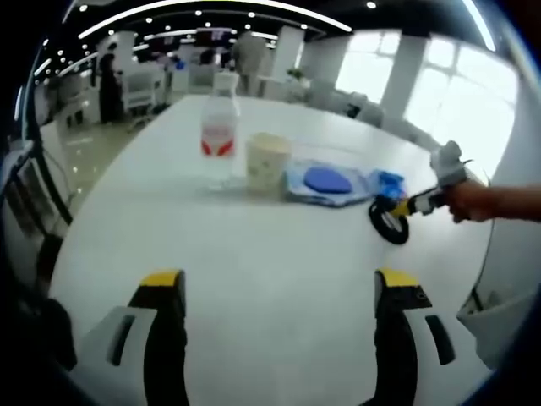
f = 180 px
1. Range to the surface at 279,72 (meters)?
Roughly 4.37 meters from the viewpoint.
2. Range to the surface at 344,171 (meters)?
Roughly 0.39 meters from the viewpoint.
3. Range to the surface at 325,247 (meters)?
Roughly 0.24 meters from the viewpoint.
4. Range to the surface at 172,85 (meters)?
Roughly 2.80 meters from the viewpoint.
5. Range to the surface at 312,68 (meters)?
Roughly 4.44 meters from the viewpoint.
